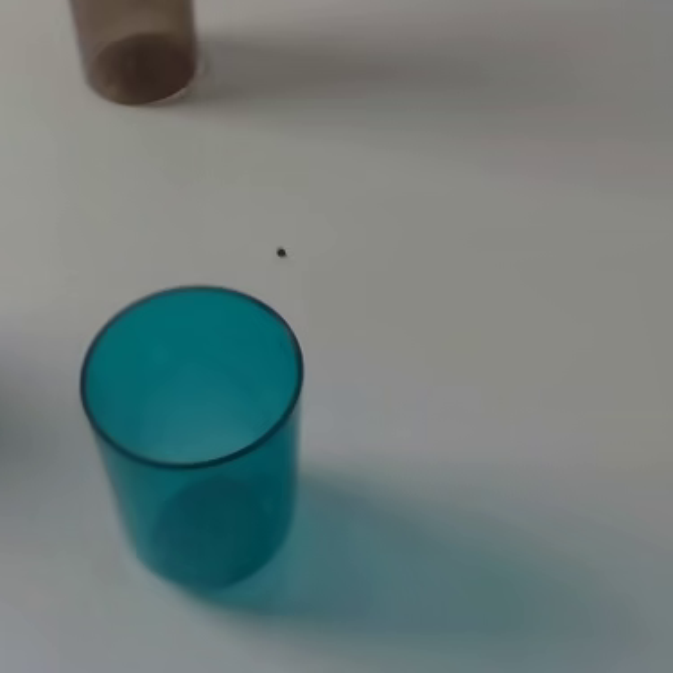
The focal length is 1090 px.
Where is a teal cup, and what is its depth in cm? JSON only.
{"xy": [194, 431], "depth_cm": 41.4}
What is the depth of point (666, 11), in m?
0.623
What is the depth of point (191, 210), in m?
0.520
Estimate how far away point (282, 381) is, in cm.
36.6
